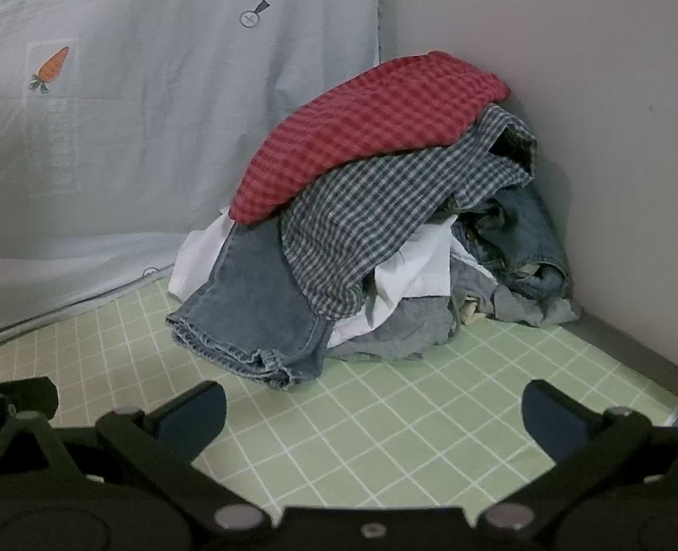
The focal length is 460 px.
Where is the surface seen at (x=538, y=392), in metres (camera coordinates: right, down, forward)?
(0.053, 0.032, 0.113)

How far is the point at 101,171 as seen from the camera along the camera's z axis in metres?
0.559

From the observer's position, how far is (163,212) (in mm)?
635

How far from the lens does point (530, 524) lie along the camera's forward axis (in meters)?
0.051

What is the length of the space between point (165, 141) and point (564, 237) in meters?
0.547

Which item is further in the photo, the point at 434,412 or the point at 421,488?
the point at 434,412

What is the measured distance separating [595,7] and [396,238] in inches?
13.28

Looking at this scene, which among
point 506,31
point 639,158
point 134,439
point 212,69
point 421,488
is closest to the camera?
point 134,439

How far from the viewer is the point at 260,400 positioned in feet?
1.423

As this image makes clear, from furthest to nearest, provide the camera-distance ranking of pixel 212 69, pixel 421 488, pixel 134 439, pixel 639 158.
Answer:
1. pixel 212 69
2. pixel 639 158
3. pixel 421 488
4. pixel 134 439

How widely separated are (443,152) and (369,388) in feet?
0.788

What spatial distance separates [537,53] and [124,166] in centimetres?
55.5

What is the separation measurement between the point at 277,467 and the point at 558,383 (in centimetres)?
28.1

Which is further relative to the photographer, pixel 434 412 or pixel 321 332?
pixel 321 332

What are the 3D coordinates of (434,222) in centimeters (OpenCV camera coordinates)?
(9.6, -5.4, 45.8)

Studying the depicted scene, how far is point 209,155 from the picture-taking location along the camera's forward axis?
2.076 feet

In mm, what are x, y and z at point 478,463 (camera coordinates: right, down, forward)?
(112, 157, 346)

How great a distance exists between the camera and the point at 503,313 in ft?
1.664

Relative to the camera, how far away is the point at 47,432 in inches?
2.87

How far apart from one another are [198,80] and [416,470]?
548 millimetres

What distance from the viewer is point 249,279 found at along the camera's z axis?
0.530 m

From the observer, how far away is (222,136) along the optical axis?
62.9 centimetres

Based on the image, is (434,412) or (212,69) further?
(212,69)
